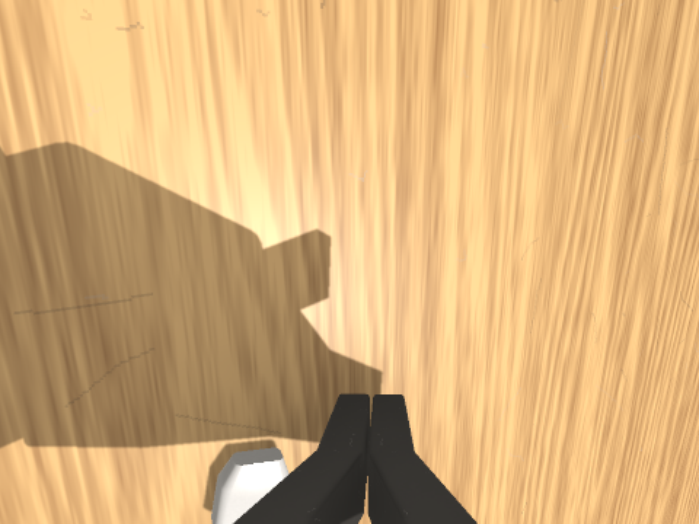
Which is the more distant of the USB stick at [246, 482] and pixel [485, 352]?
pixel [485, 352]
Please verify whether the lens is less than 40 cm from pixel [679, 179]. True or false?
True
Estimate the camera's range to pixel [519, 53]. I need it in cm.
12.4
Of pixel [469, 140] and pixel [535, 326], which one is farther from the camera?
pixel [535, 326]
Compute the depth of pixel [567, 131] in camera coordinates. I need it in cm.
13.9
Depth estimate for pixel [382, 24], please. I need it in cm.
10.7
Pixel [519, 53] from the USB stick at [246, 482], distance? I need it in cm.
13.4
